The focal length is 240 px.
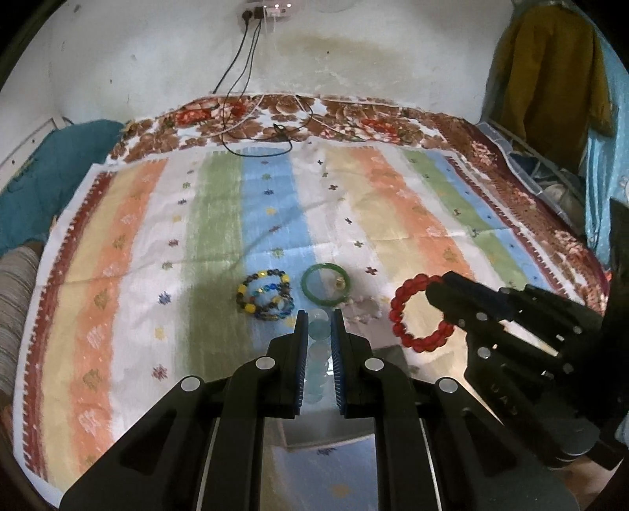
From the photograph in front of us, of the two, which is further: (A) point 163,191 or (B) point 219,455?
(A) point 163,191

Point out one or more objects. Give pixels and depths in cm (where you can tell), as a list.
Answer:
- teal pillow (47, 177)
- striped cloth (157, 256): 34.9 cm
- pale blue bead bracelet (318, 334)
- red bead bracelet (394, 311)
- grey shiny tray (326, 432): 22.6 cm
- green bangle (324, 267)

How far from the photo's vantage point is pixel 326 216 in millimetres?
448

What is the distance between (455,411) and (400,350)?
0.206 m

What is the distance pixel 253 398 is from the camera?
6.0 cm

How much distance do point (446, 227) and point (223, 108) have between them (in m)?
0.832

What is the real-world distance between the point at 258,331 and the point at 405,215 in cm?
38.2

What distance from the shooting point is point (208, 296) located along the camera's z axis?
323 millimetres

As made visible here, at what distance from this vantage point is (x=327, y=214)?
454 mm

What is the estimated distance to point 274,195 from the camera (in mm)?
487

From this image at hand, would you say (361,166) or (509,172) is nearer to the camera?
(361,166)

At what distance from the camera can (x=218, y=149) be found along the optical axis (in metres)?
0.594

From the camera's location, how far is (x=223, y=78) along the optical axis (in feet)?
2.165

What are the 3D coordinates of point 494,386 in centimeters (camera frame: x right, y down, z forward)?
(7.3, 5.3, 7.0)

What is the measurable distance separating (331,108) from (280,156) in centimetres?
36.7

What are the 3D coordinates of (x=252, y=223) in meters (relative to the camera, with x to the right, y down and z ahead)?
(-0.121, -0.065, 0.427)

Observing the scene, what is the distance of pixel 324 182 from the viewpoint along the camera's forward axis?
1.747ft
